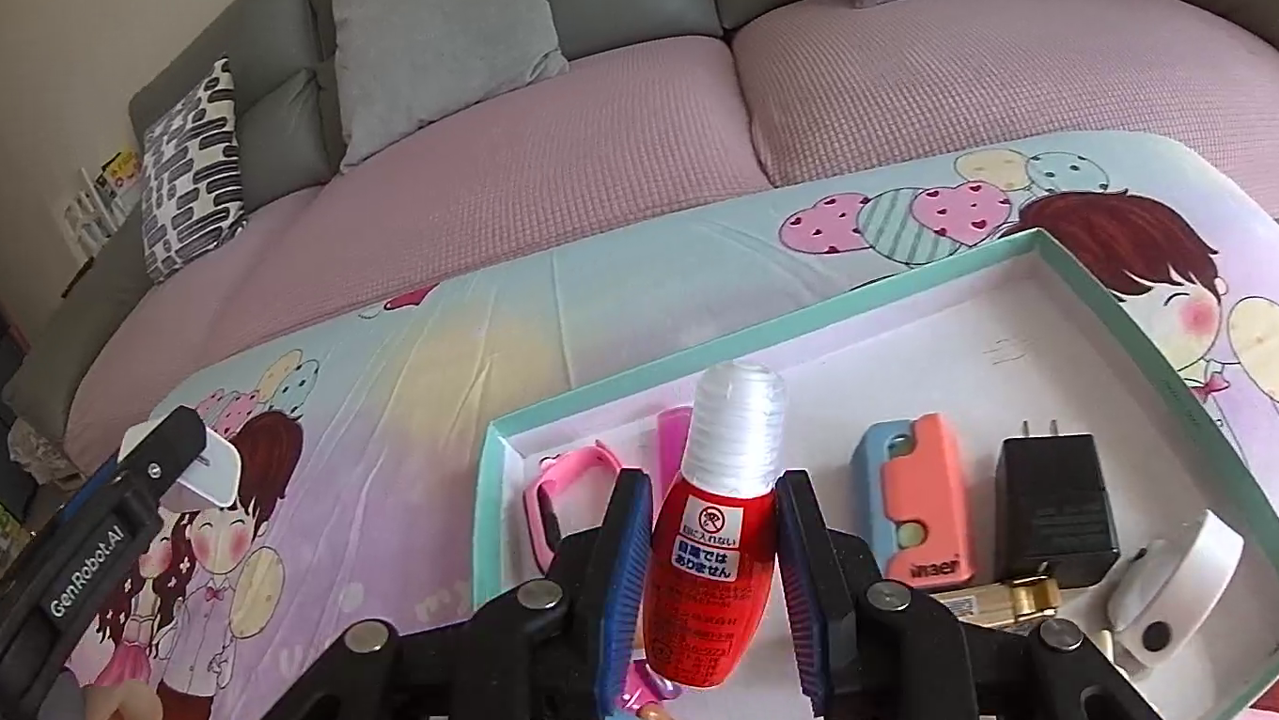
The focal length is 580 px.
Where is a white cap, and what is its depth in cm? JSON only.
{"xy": [734, 441], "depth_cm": 11.3}
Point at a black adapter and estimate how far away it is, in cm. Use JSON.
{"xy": [1058, 530], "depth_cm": 15.5}
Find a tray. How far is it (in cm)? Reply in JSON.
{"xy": [1001, 335], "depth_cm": 24.9}
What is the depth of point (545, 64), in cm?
74.3
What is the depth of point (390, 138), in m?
0.748
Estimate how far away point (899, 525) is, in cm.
18.6
